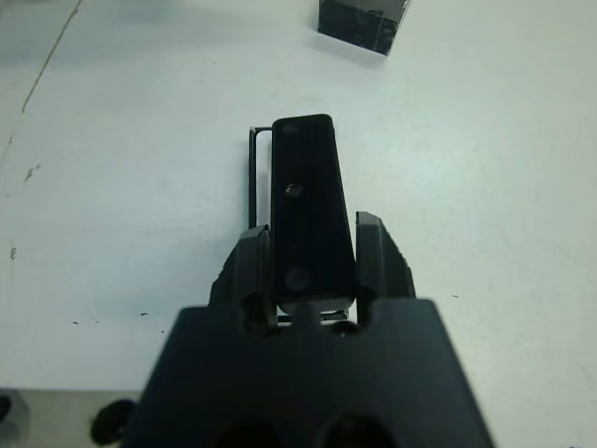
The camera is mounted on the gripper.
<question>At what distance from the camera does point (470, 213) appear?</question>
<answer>17.5 cm</answer>
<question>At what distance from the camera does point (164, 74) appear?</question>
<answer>20.3 cm</answer>
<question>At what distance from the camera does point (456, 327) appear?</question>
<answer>15.8 cm</answer>
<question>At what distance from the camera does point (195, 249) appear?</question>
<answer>17.2 cm</answer>
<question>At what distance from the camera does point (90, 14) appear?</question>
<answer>21.8 cm</answer>
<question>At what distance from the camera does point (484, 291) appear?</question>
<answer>16.3 cm</answer>
